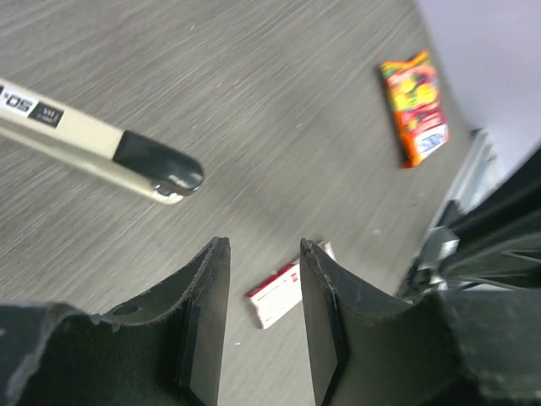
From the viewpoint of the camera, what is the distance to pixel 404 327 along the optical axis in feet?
0.14

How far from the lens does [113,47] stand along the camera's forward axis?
277 mm

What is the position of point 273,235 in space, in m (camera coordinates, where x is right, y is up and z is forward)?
(0.002, -0.034, 0.370)

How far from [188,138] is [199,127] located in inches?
0.69

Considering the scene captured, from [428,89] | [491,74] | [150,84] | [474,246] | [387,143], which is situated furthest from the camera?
[491,74]

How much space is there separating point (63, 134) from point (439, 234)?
0.824 ft

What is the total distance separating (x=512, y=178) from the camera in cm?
20.1

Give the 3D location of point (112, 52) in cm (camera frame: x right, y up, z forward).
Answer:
(-13.4, 12.8, 27.6)

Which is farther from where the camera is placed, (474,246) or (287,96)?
(287,96)

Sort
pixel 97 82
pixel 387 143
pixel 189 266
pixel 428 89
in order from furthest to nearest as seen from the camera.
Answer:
pixel 428 89 > pixel 387 143 > pixel 97 82 > pixel 189 266

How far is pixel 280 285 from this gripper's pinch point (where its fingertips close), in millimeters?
221

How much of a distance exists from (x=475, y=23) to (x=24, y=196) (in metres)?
0.69

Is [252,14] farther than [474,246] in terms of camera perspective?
Yes

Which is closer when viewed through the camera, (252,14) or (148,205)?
(148,205)

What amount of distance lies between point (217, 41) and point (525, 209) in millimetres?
301

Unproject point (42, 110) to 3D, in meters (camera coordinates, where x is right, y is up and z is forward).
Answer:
(-0.149, 0.061, 0.214)

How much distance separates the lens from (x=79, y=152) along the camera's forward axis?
238 mm

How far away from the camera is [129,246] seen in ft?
0.91

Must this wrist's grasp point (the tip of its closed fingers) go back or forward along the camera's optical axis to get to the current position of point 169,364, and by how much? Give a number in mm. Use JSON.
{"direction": "back", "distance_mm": 91}

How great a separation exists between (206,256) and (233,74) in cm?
27.7

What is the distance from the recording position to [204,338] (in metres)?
0.09

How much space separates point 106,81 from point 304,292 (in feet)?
0.82

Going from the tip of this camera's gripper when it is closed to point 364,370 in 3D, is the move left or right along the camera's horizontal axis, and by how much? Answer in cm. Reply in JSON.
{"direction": "right", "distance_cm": 2.0}

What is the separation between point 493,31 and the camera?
0.56 meters

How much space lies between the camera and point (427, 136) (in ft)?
1.77

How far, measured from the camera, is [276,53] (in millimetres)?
384

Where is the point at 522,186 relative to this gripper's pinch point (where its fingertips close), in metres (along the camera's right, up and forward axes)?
(0.151, 0.029, 0.043)
